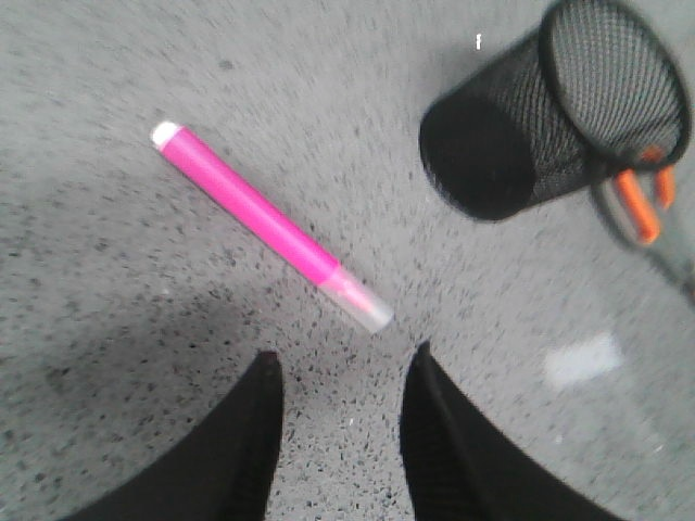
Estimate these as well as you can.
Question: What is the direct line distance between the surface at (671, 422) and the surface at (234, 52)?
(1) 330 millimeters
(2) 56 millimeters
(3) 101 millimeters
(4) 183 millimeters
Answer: (1) 330 millimeters

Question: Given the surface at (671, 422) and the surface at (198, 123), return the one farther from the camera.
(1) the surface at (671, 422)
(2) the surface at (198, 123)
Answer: (1) the surface at (671, 422)

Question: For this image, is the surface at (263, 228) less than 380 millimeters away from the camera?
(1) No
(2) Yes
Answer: (2) Yes

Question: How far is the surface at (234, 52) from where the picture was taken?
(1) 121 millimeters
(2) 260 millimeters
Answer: (2) 260 millimeters

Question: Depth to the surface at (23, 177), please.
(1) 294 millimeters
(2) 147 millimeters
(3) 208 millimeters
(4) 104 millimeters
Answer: (3) 208 millimeters

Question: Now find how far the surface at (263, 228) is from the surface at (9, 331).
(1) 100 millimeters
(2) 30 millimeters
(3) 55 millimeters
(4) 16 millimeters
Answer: (1) 100 millimeters

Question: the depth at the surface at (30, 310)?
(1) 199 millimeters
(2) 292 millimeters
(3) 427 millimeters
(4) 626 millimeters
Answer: (1) 199 millimeters

